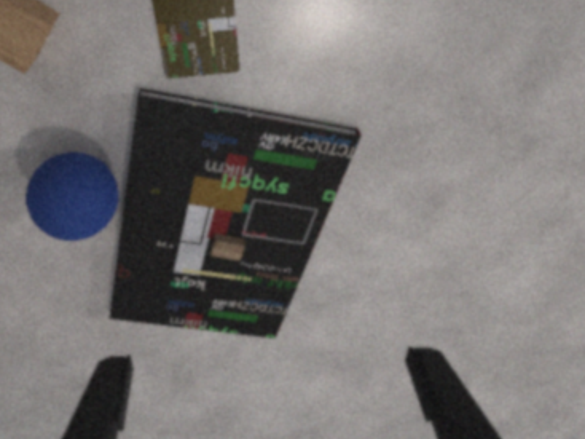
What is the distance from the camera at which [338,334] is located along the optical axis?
557 millimetres

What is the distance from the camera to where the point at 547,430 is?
2.411ft

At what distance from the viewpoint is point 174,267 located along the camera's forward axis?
0.450 metres

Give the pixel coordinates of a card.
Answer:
(193, 10)

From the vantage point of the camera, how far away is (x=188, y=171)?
384 millimetres

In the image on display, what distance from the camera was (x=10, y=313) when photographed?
1.577ft

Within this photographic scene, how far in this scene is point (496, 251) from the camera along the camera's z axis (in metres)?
0.500

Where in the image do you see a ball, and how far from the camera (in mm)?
(72,197), 328 mm

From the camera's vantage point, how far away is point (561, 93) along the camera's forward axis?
0.394 metres

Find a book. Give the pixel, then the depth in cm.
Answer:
[228,193], 40.3 cm
